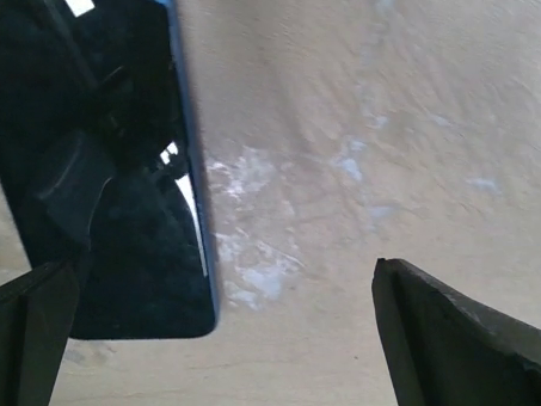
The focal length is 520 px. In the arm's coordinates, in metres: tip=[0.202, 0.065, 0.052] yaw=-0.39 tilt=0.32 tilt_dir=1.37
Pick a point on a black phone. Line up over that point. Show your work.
Black phone: at (60, 29)
Going straight down, the gripper lands at: (238, 192)
Offset right in the picture ≈ -0.052 m
Offset up in the picture ≈ 0.059 m
Picture right, in the arm's axes = (cos(yaw), sin(yaw)) = (cos(-0.39), sin(-0.39)) = (0.925, -0.380)
Picture up, in the arm's axes = (-sin(yaw), cos(yaw)) = (0.380, 0.925)
Move = offset right × picture right + offset up × picture up = -0.052 × (0.925, -0.380) + 0.059 × (0.380, 0.925) = (-0.026, 0.074) m
Target = tip + move = (0.202, 0.065) + (-0.026, 0.074) = (0.176, 0.139) m
Distance to move = √((-0.026)² + 0.074²) = 0.078 m
Lined up before the move (within 0.02 m)? 0.078 ≥ 0.02, so no
